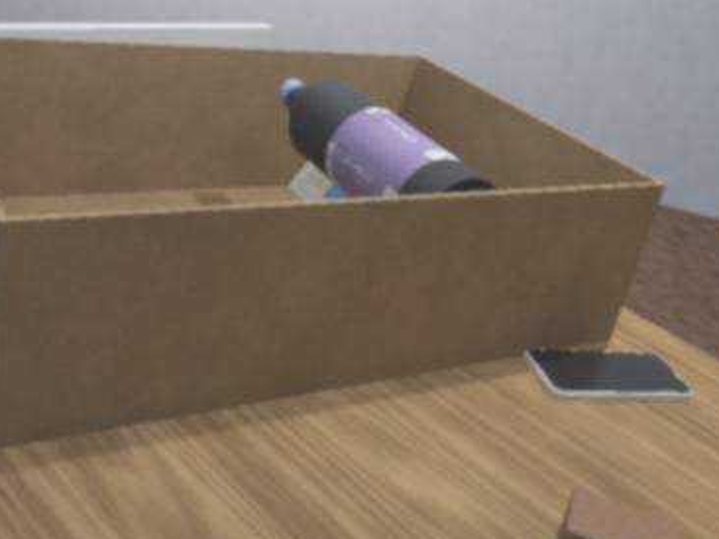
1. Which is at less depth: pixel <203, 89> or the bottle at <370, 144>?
the bottle at <370, 144>
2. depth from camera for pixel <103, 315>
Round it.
0.63 meters
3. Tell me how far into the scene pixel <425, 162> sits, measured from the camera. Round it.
0.81 meters
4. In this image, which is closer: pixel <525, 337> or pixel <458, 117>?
pixel <525, 337>
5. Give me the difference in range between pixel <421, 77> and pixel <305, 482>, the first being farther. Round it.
0.50 meters
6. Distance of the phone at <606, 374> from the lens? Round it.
0.88 meters
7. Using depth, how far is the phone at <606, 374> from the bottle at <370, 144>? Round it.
0.30 meters
